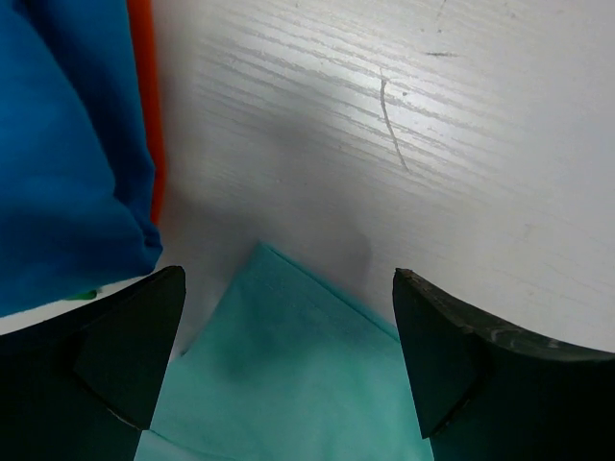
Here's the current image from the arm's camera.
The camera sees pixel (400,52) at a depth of 150mm.
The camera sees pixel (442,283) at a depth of 181mm.
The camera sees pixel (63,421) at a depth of 75mm.
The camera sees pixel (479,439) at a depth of 77mm.
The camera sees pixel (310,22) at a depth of 148mm.
